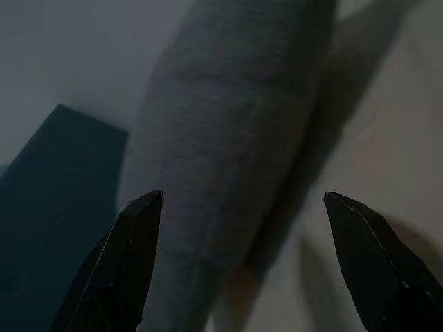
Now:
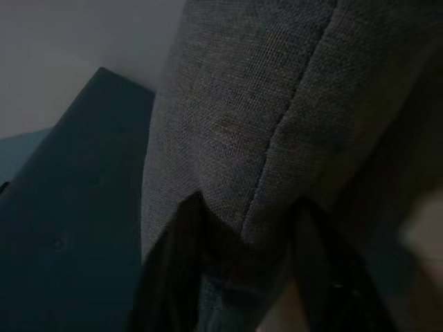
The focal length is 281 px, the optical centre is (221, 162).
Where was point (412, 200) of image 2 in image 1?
[269, 210]
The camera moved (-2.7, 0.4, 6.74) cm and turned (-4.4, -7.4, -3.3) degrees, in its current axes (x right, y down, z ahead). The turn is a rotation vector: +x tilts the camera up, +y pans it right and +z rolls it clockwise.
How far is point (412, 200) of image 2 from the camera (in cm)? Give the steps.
Same point in image 1: (269, 210)
Lens distortion: small
Corrected for the turn = (269, 210) rotated by (4.4, 7.4, 3.3) degrees = (304, 193)
Disparity in x = 304 - 412 = -108 px
Pixels from centre = 304 - 221 = 83 px
Depth = (focal length * move right - pixels from centre * move ahead) / disparity = (281 * (-2.7) - 83 * 6.74) / (-108) = (-758.7 - 559.42) / (-108) = -1318.12 / (-108) = 12.2 cm
